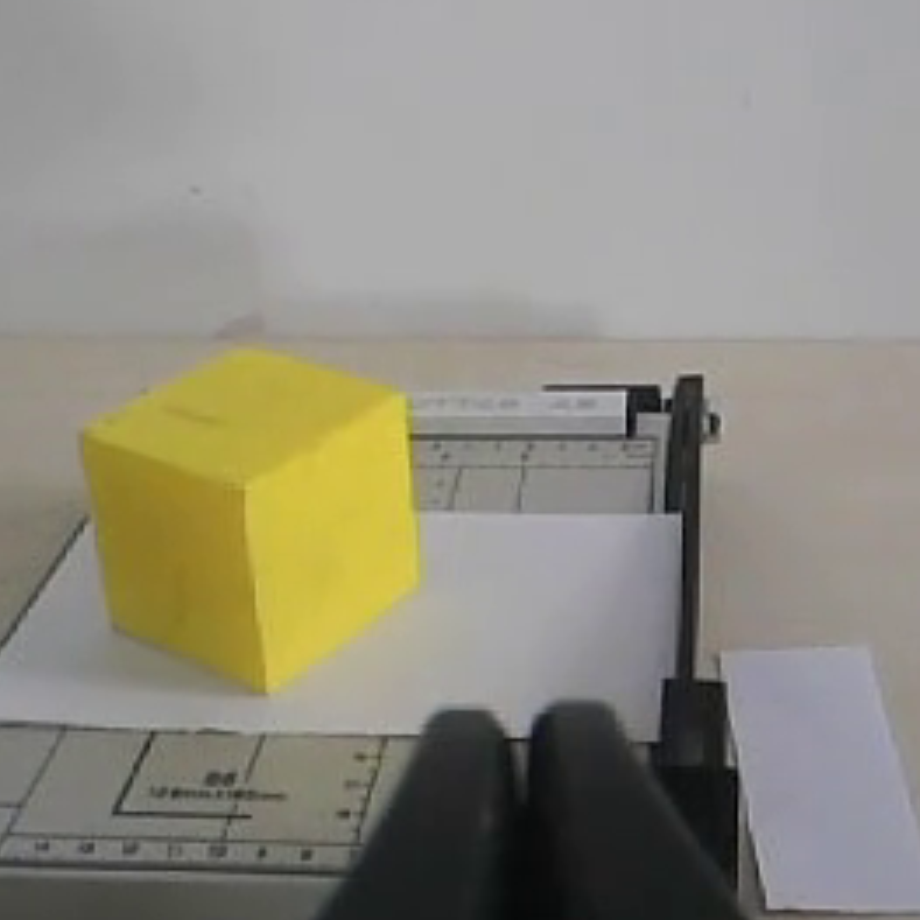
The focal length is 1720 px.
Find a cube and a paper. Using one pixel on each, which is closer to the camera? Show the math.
Cube: pixel (257, 477), depth ≈ 40.7 cm
Paper: pixel (816, 746), depth ≈ 46.3 cm
Compare the depths: 40.7 < 46.3
Answer: cube
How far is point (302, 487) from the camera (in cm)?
42.1
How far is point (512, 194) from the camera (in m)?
0.677
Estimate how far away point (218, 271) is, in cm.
70.7
